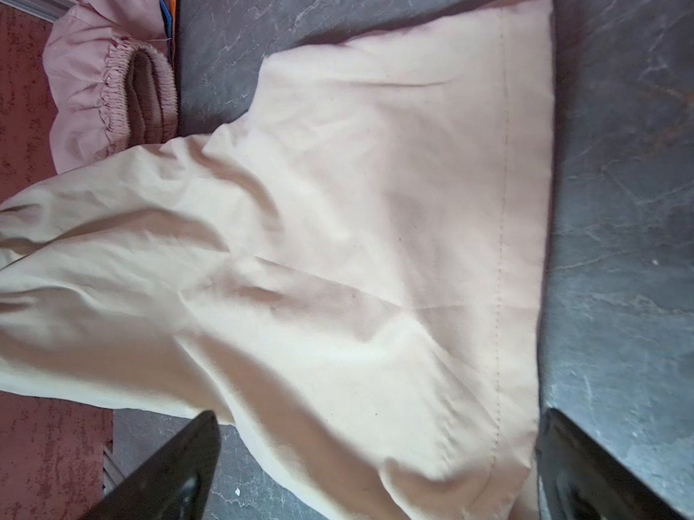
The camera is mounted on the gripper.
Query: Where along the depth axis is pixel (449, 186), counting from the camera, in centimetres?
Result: 17.4
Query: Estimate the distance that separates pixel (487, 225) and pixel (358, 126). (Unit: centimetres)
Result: 9.8
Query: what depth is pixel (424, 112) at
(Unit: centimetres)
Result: 17.8
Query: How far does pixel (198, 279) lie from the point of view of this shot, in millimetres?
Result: 326
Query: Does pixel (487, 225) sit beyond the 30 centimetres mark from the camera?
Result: No
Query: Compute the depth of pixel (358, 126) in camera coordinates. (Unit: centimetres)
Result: 20.4
